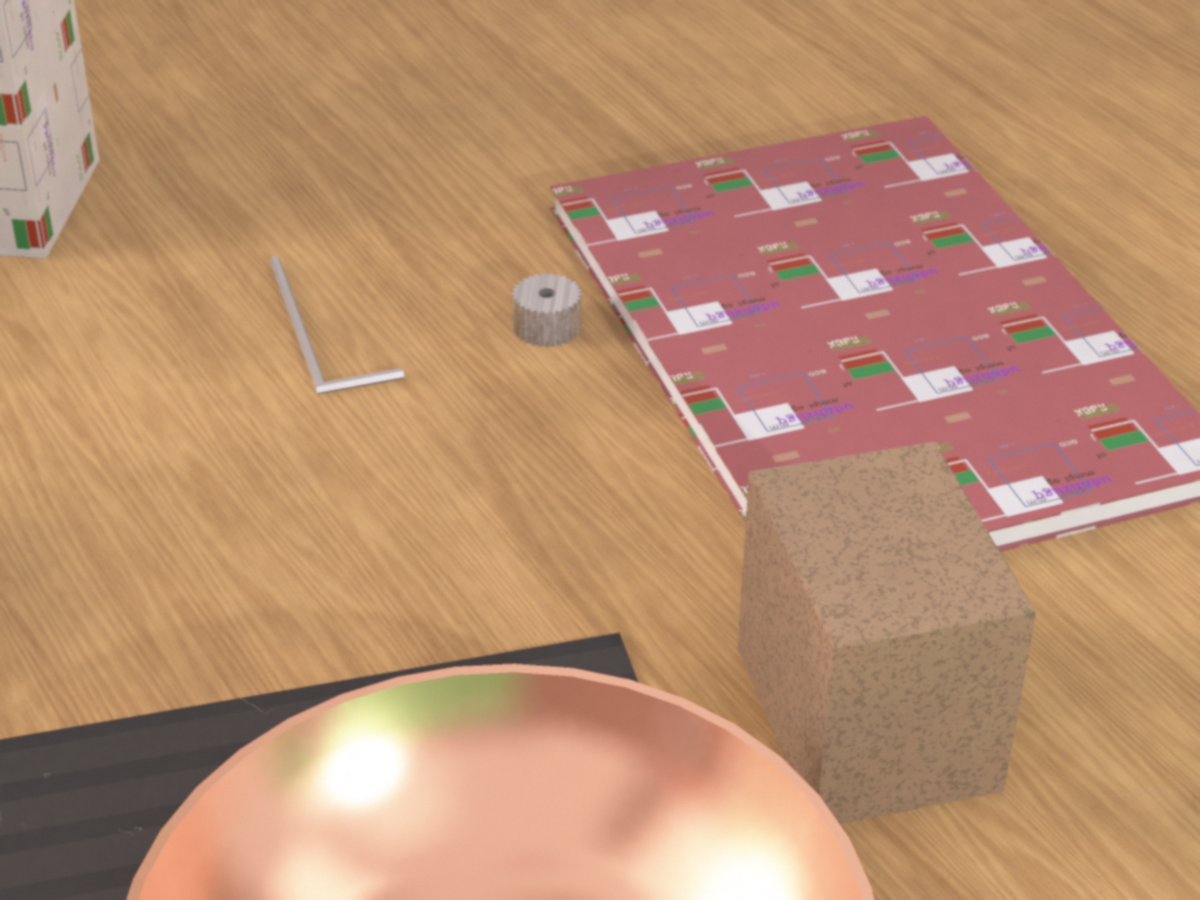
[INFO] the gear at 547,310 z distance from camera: 30.9 in
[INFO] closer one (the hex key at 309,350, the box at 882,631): the box
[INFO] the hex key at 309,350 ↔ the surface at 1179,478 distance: 11.9 in
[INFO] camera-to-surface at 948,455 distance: 28.7 in
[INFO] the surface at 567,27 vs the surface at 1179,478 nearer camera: the surface at 1179,478
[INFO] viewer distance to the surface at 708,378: 30.0 in
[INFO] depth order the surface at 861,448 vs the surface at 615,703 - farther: the surface at 861,448
